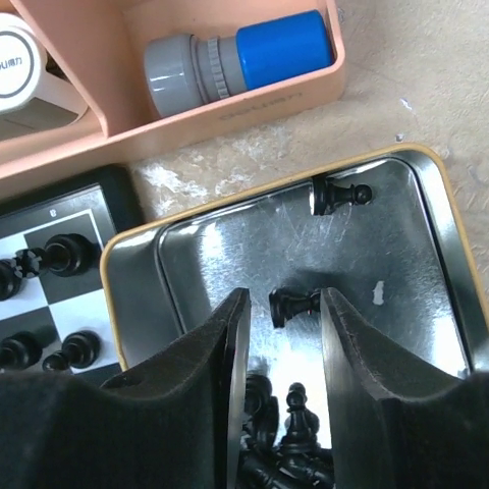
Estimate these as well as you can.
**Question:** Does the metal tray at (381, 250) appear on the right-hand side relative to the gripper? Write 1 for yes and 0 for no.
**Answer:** 1

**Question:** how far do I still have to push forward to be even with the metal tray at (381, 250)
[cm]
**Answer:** 3.2

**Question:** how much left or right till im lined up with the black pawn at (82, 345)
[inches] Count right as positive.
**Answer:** -3.3

